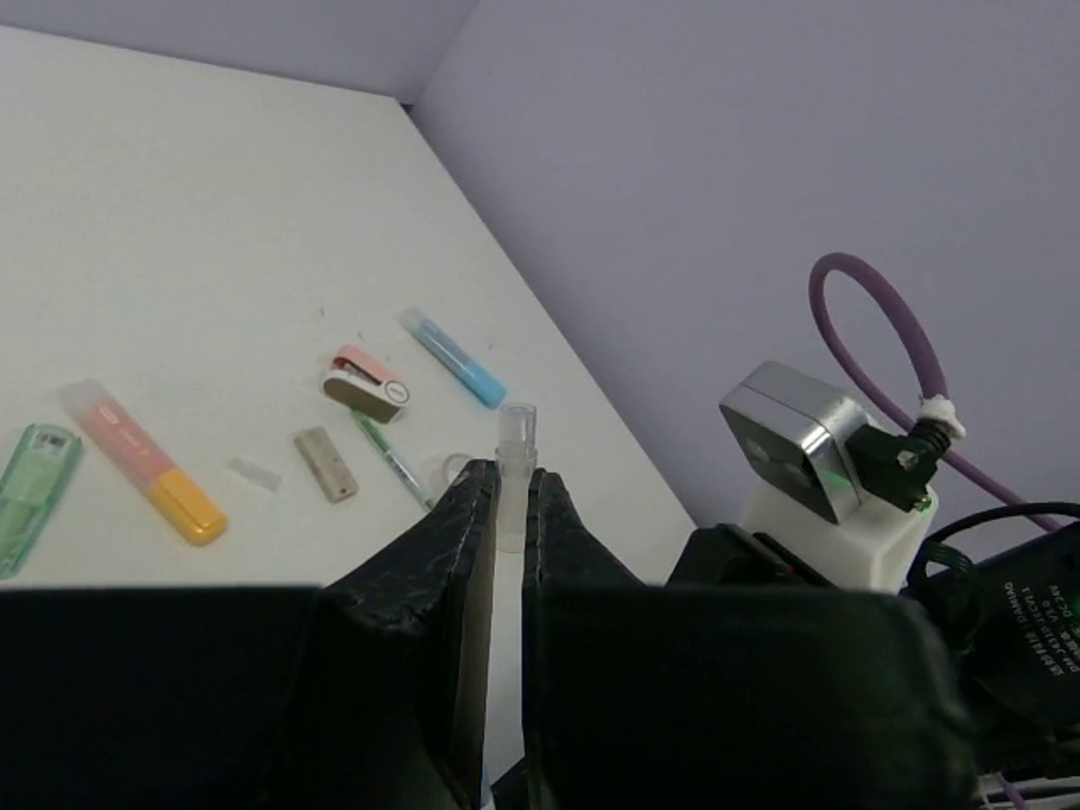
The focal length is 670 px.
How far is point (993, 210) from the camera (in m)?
0.545
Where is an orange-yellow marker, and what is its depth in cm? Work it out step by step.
Location: (88, 404)
Endpoints: (69, 384), (215, 537)
Apparent span = sqrt((215 - 69)**2 + (537 - 384)**2) = 211 px
Physical span ~ 12.5 cm
Distance from the camera = focal length * physical span / apparent span = 670 * 12.5 / 211 = 39.7 cm
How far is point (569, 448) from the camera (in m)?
0.655
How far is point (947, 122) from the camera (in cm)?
54.9
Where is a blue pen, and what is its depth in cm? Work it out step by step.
Location: (422, 328)
Endpoints: (405, 312), (500, 400)
Apparent span = sqrt((500 - 405)**2 + (400 - 312)**2) = 129 px
Physical span ~ 12.1 cm
Distance from the camera = focal length * physical span / apparent span = 670 * 12.1 / 129 = 62.8 cm
